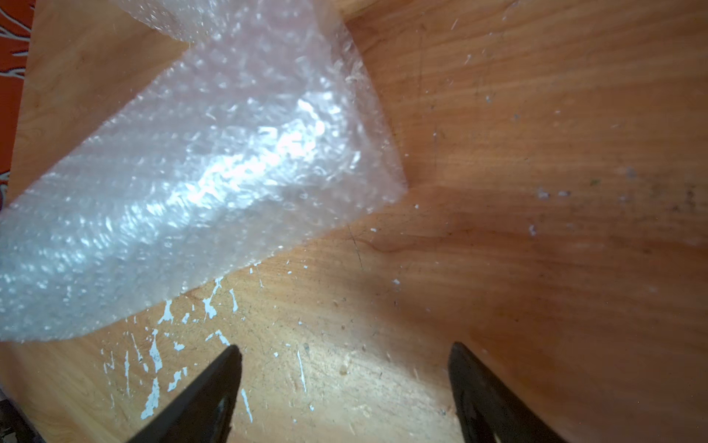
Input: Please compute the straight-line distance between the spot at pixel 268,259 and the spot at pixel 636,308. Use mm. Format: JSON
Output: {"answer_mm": 170}
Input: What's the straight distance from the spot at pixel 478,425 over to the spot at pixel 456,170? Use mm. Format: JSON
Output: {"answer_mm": 91}
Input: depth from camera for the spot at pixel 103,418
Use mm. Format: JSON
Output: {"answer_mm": 235}
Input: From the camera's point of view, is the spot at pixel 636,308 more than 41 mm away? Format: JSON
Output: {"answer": true}
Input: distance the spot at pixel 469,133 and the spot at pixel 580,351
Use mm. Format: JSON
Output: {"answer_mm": 91}
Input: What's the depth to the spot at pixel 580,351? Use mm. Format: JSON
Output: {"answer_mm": 91}
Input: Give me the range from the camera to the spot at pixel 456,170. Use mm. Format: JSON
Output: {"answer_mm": 116}
